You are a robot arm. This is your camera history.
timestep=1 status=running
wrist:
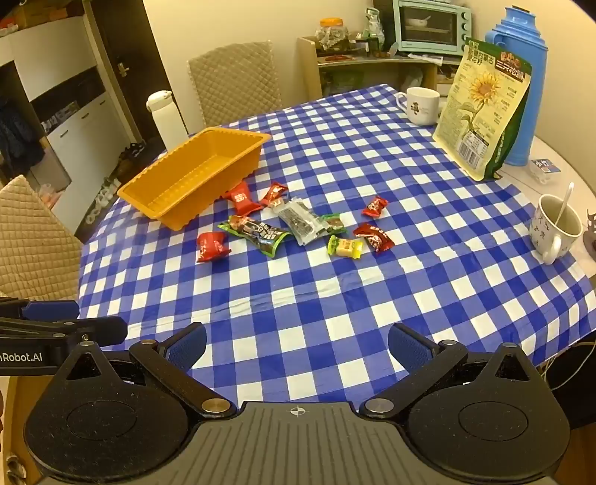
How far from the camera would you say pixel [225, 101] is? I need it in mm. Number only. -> 1226
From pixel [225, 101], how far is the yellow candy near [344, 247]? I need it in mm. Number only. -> 1241
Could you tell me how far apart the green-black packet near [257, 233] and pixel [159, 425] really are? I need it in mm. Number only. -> 355
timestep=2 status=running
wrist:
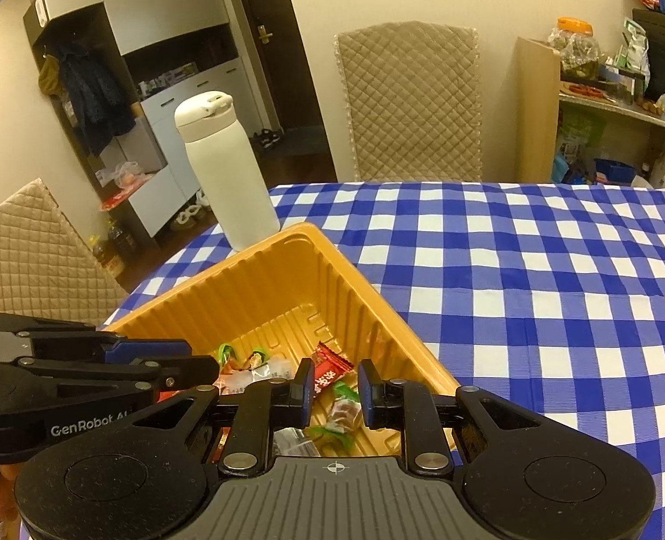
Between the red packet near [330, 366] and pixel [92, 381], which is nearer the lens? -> pixel [92, 381]
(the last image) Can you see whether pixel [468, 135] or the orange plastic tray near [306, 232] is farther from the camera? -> pixel [468, 135]
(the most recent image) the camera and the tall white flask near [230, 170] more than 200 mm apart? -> Yep
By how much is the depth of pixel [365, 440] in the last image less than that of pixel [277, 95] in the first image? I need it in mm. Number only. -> 1052
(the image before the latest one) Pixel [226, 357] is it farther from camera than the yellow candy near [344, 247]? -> Nope
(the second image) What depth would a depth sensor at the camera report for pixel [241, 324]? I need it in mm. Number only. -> 282
